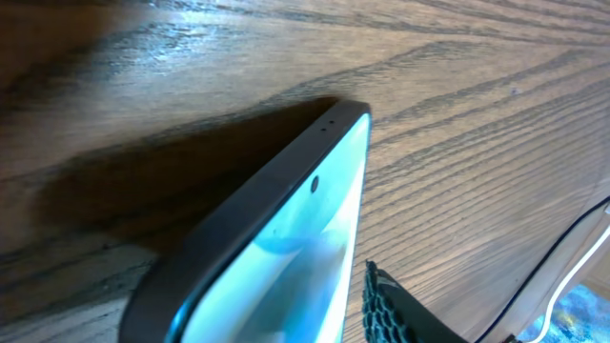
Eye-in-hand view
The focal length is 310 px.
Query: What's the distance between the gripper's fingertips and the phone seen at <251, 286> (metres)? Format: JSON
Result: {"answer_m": 0.04}
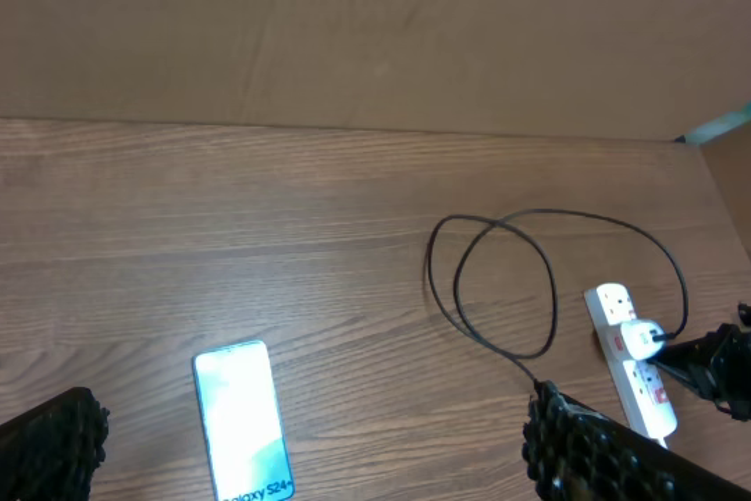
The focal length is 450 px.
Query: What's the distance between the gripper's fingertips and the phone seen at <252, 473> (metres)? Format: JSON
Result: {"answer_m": 0.40}
